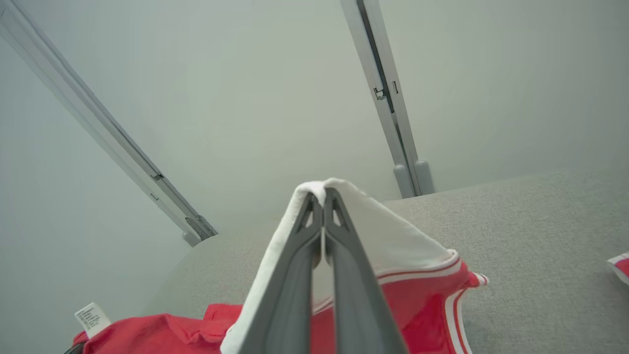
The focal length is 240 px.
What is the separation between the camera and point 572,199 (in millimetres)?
325

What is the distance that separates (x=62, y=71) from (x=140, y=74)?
32.4 cm

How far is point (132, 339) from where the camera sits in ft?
0.760

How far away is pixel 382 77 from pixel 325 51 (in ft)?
0.575

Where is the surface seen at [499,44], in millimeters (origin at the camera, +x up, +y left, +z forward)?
(312, -436, 548)

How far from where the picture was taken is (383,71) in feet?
2.146

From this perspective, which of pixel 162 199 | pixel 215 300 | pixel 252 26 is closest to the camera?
pixel 215 300

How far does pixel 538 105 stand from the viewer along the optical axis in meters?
0.596

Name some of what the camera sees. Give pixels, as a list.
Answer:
- white cloth (388,236)

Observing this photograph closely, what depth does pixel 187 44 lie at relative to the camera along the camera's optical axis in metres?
0.740

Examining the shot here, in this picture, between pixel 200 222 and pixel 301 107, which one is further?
pixel 200 222

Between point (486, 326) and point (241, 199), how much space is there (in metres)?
0.971

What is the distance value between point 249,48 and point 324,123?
0.313 m

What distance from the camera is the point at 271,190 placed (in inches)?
39.49

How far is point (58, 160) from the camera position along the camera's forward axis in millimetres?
741

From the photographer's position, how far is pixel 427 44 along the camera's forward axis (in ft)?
1.932

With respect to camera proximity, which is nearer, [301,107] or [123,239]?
[301,107]

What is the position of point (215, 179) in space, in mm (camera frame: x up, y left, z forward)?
(-14, 422, 1043)
